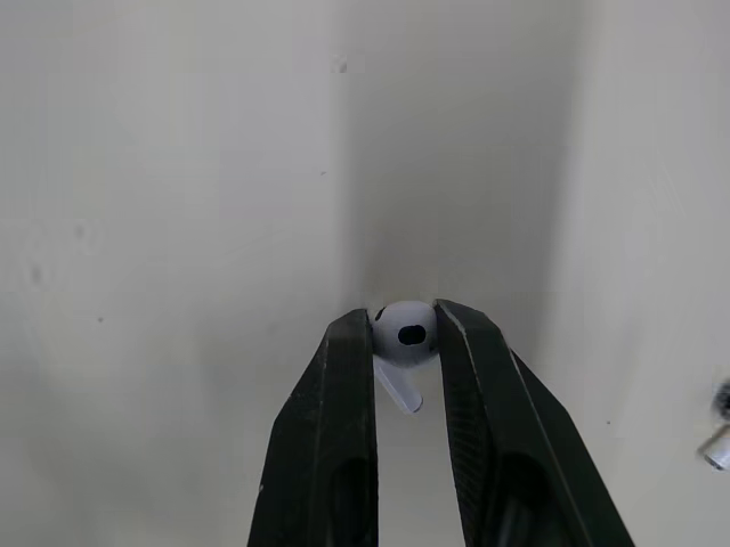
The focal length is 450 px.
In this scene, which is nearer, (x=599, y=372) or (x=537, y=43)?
(x=537, y=43)

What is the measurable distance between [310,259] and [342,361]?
0.112 feet

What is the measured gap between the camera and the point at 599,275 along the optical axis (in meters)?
0.109

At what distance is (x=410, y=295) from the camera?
10.8cm

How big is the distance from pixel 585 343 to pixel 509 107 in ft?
0.210

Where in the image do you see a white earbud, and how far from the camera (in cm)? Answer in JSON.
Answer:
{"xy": [404, 332], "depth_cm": 9.4}

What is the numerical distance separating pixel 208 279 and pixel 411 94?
2.36 inches

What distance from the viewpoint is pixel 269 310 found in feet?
0.347

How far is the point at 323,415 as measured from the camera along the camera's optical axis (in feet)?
0.216

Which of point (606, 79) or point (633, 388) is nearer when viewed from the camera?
point (606, 79)

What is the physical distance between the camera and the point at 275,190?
0.095 m

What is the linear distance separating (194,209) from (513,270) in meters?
0.074

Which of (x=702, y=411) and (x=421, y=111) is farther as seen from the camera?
(x=702, y=411)

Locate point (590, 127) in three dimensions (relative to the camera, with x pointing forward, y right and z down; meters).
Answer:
(0.095, 0.048, -0.032)

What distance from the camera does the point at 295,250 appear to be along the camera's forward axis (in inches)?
3.96

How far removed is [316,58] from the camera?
8.6 centimetres

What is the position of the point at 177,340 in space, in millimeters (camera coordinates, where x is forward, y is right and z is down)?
(106, -45, 15)

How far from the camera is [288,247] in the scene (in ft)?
0.329
